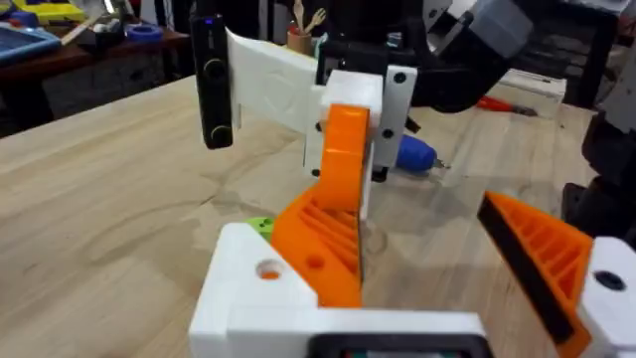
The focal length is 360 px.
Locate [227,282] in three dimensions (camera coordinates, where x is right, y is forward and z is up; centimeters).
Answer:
(-2.5, 10.1, -2.8)

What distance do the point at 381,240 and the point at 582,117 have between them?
620 mm

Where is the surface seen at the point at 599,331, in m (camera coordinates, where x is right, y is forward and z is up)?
(0.074, 0.094, -0.039)

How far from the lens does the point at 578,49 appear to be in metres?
1.084

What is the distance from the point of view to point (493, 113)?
2.391 feet

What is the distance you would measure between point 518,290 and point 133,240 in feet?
1.304

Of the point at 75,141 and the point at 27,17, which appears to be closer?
the point at 75,141

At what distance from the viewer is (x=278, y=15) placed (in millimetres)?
2372

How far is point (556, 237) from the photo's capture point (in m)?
0.133

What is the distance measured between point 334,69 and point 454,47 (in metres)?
0.120

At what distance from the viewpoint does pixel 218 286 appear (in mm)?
100

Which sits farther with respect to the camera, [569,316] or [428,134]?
[428,134]

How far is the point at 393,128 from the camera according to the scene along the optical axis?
236 millimetres

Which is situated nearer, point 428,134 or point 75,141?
point 75,141

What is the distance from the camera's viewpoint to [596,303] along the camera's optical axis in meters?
0.100

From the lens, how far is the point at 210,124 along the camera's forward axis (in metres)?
0.329

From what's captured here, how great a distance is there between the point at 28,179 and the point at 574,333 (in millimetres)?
544

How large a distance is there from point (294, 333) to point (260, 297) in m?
0.017

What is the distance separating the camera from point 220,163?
0.505 m

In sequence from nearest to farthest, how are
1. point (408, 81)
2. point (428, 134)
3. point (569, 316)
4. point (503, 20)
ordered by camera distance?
point (569, 316) < point (408, 81) < point (503, 20) < point (428, 134)

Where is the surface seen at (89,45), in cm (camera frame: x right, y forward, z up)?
(-70.9, 113.9, 43.3)

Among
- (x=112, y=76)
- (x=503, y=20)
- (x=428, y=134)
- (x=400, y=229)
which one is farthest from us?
(x=112, y=76)

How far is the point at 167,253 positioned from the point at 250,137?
25.3 centimetres
